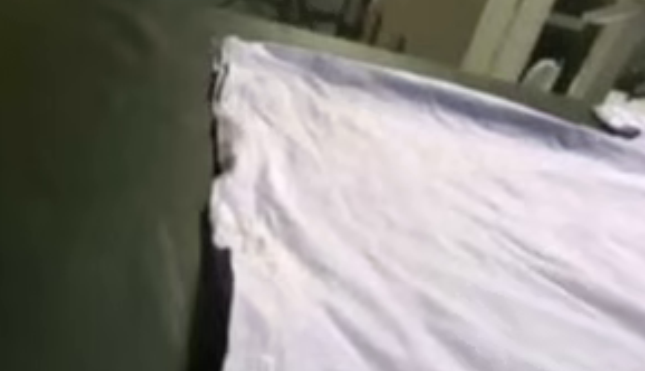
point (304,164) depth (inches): 16.7
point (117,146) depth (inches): 15.3
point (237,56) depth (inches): 20.9
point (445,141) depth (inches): 20.6
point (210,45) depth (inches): 22.3
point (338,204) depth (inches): 15.5
